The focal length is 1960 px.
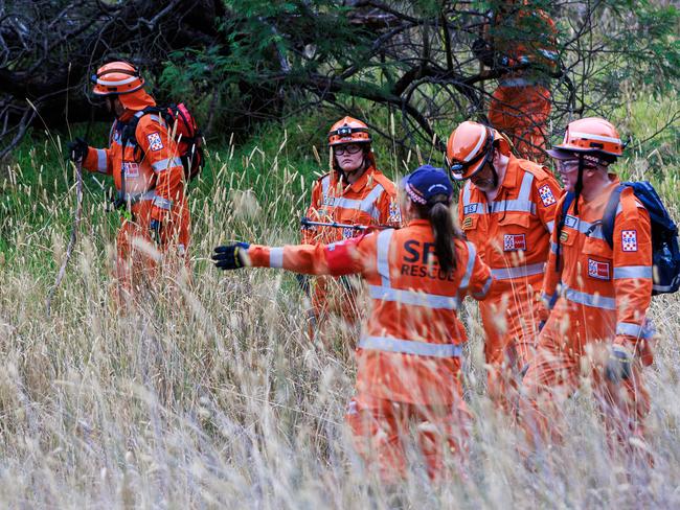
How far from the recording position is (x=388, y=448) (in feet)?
25.6

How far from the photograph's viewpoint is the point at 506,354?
10367 mm

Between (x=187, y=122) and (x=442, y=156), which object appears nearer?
(x=187, y=122)

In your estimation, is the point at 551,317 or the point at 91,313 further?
the point at 91,313

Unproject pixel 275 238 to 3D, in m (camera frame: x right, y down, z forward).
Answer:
(-0.46, -0.12, 14.01)

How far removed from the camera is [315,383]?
1080cm

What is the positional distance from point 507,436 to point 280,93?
10726 mm

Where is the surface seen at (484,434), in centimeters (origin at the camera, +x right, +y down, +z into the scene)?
(54, 67, 731)

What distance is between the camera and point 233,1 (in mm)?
14461

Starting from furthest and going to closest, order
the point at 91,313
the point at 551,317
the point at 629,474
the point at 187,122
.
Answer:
the point at 187,122, the point at 91,313, the point at 551,317, the point at 629,474

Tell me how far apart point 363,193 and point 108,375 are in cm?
245

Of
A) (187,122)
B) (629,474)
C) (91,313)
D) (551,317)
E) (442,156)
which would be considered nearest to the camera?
(629,474)

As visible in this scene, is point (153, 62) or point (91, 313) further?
point (153, 62)

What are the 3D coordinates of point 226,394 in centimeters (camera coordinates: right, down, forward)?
(-60, 73, 1027)

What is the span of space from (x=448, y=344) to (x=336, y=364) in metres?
2.38

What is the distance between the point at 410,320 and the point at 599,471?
1282 mm

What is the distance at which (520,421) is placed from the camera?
28.1 ft

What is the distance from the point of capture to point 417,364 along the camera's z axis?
7.93 m

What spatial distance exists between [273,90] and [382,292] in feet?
32.7

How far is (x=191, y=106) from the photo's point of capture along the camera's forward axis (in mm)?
19719

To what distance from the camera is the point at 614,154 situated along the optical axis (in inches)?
359

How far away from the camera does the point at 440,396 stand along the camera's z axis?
785 centimetres

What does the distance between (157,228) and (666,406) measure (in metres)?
6.12
